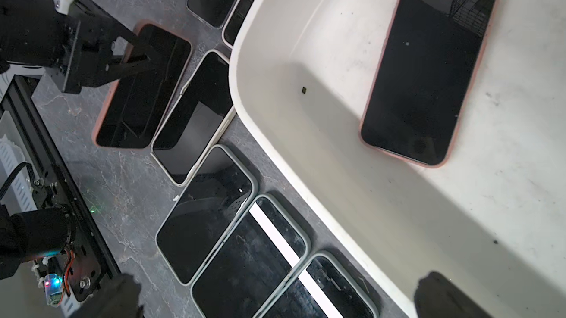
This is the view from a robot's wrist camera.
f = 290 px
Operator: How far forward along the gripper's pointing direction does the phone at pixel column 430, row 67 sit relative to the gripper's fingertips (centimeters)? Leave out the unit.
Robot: 17.5
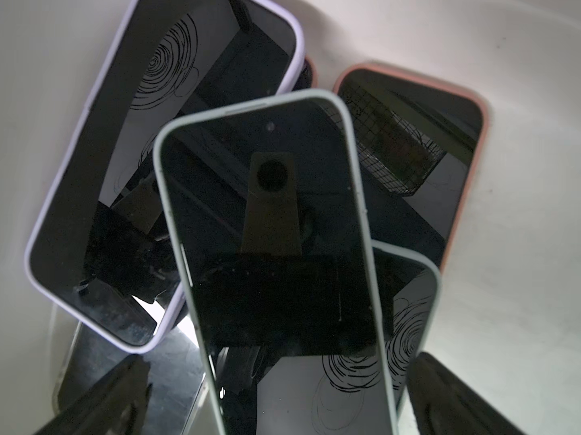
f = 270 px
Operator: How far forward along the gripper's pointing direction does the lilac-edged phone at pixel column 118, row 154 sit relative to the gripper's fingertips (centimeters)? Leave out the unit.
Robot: 5.7
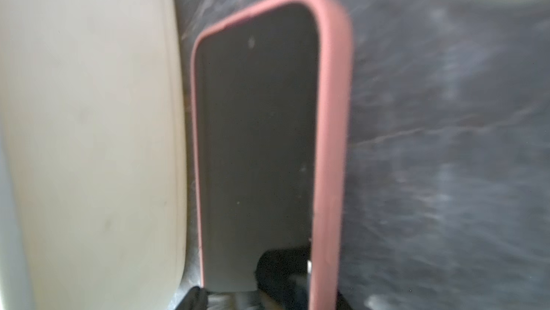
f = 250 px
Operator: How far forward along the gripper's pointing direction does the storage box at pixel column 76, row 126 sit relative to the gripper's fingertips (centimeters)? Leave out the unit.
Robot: 1.1
